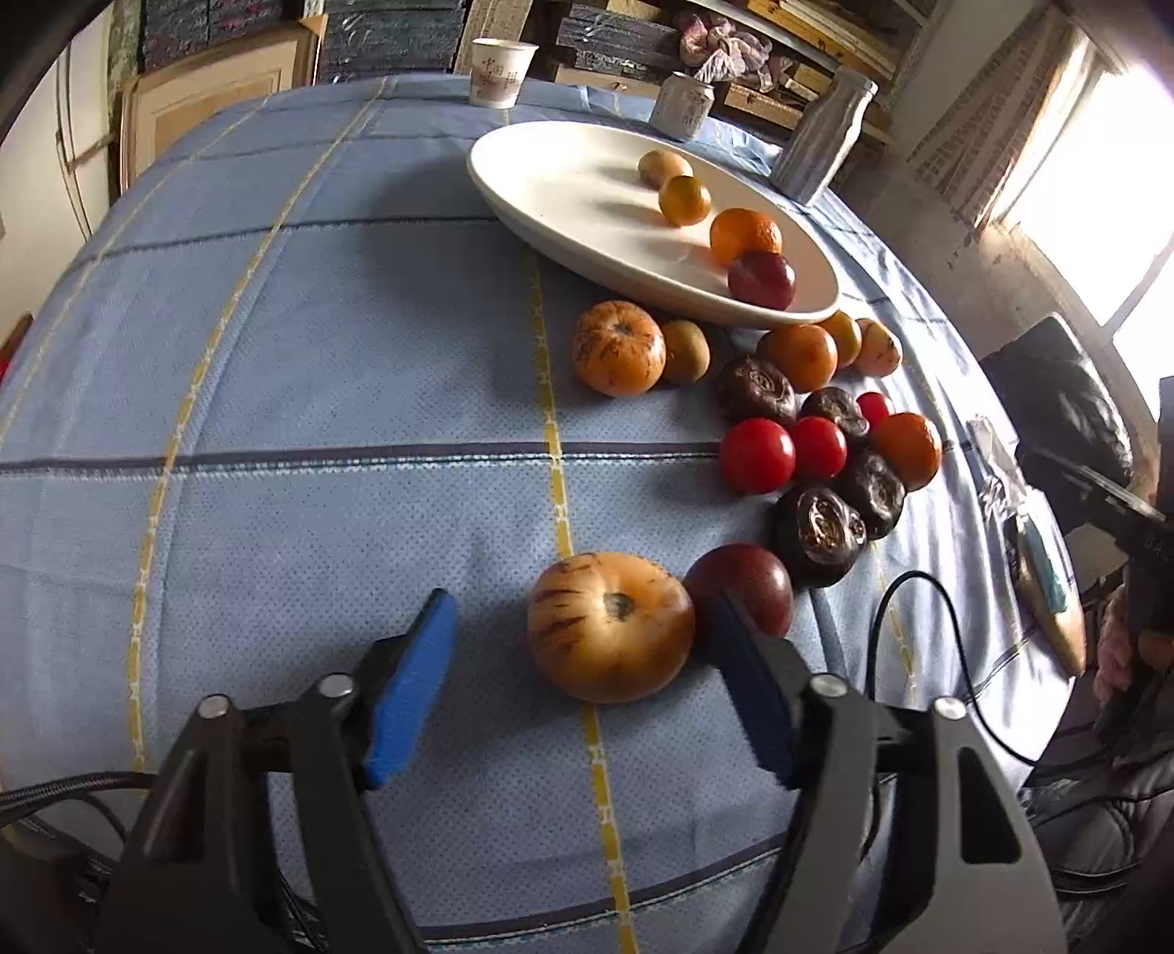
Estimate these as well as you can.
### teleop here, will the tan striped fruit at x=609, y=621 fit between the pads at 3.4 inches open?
Yep.

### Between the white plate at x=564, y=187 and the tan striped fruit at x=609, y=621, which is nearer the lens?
The tan striped fruit.

